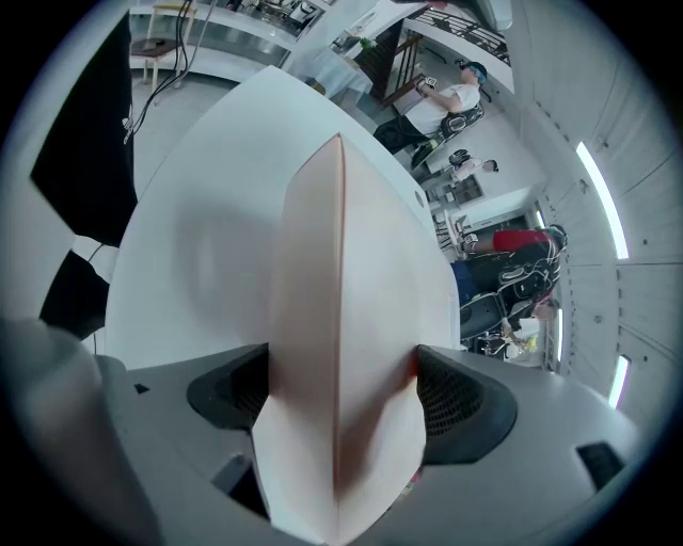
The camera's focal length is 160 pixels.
closest between the point at <437, 190> and the point at <462, 150>	The point at <462, 150>
the point at <465, 222> camera range	3.16 m
the point at <437, 190> to the point at <465, 222> dist	1.03 m
camera depth of the point at <419, 174>	3.14 m
